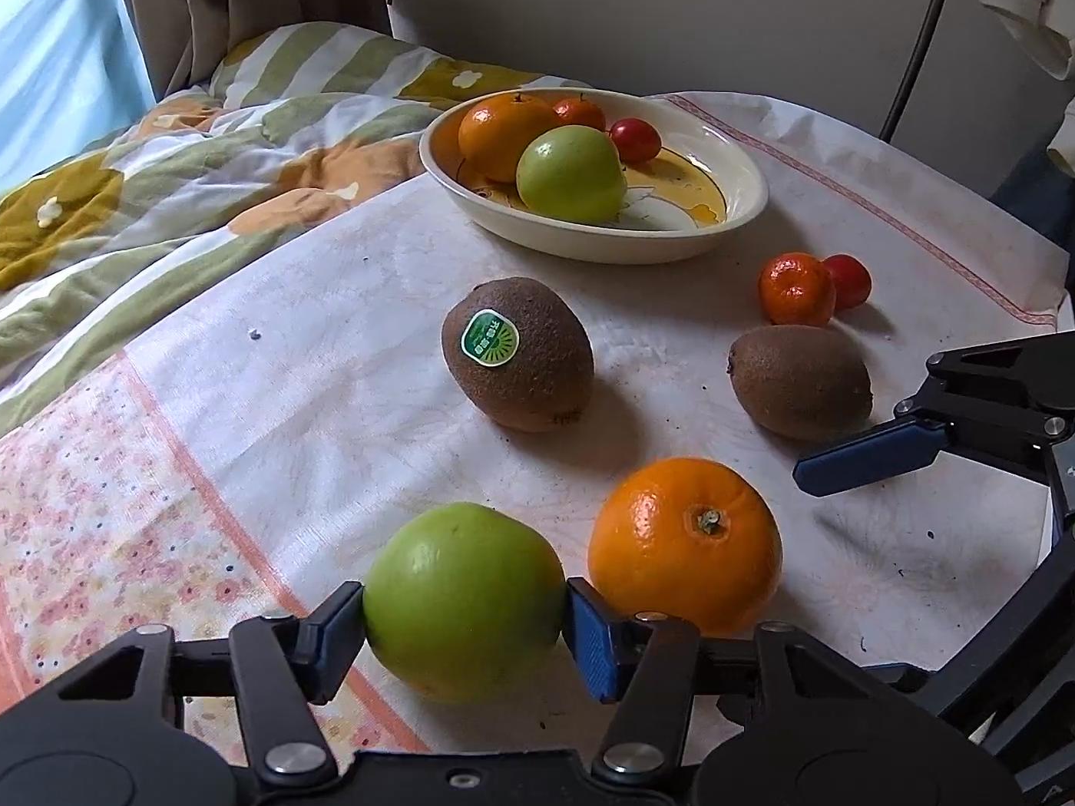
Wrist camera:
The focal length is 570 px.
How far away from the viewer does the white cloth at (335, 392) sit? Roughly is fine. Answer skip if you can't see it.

approx. 226 mm

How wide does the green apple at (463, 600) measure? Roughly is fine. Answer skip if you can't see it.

approx. 47 mm

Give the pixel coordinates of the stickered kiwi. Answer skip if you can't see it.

(517, 362)

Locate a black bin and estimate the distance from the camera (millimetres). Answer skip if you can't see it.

skip

